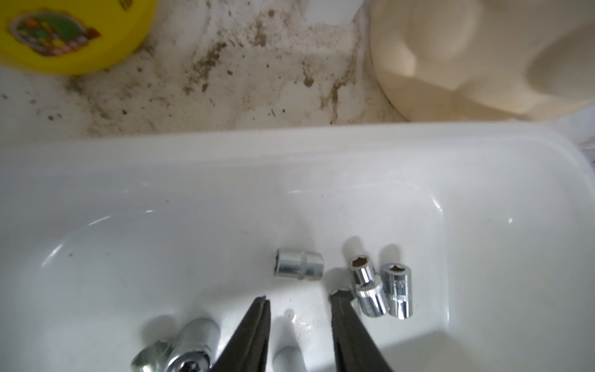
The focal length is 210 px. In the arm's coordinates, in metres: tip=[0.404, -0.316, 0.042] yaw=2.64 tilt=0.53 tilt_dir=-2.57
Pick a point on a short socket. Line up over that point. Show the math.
Short socket: at (298, 264)
Going straight down, the gripper lands at: (289, 285)
Gap right in the image ~ 0.004 m
Gap up in the image ~ 0.011 m
Image right, in the arm's axes = (cos(yaw), sin(yaw)) = (cos(2.64), sin(2.64)) = (-0.877, 0.481)
Image up, in the arm's axes = (-sin(yaw), cos(yaw)) = (-0.481, -0.877)
Move = gap right * image right + gap up * image up = 0.004 * (-0.877, 0.481) + 0.011 * (-0.481, -0.877) = (-0.009, -0.008) m
Target = tip + move = (0.404, -0.316) + (-0.009, -0.008) = (0.395, -0.324) m
Length of the move = sqrt((-0.009)**2 + (-0.008)**2) = 0.012 m
Lined up before the move (within 0.02 m)? 0.012 < 0.02, so yes
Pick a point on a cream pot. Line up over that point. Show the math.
Cream pot: at (451, 64)
Going straight down, the gripper lands at: (289, 285)
Gap right in the image ~ 0.047 m
Gap up in the image ~ 0.092 m
Image right, in the arm's axes = (cos(yaw), sin(yaw)) = (cos(2.64), sin(2.64)) = (-0.877, 0.481)
Image up, in the arm's axes = (-sin(yaw), cos(yaw)) = (-0.481, -0.877)
Move = gap right * image right + gap up * image up = 0.047 * (-0.877, 0.481) + 0.092 * (-0.481, -0.877) = (-0.085, -0.058) m
Target = tip + move = (0.404, -0.316) + (-0.085, -0.058) = (0.319, -0.374) m
Length of the move = sqrt((-0.085)**2 + (-0.058)**2) = 0.103 m
Lined up before the move (within 0.02 m)? 0.103 >= 0.02, so no
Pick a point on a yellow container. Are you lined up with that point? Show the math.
Yellow container: at (64, 34)
Going straight down, the gripper lands at: (289, 285)
Gap right in the image ~ -0.072 m
Gap up in the image ~ 0.090 m
Image right, in the arm's axes = (cos(yaw), sin(yaw)) = (cos(2.64), sin(2.64)) = (-0.877, 0.481)
Image up, in the arm's axes = (-sin(yaw), cos(yaw)) = (-0.481, -0.877)
Move = gap right * image right + gap up * image up = -0.072 * (-0.877, 0.481) + 0.090 * (-0.481, -0.877) = (0.020, -0.114) m
Target = tip + move = (0.404, -0.316) + (0.020, -0.114) = (0.424, -0.430) m
Length of the move = sqrt(0.020**2 + (-0.114)**2) = 0.116 m
Lined up (within 0.02 m)? 0.116 >= 0.02, so no
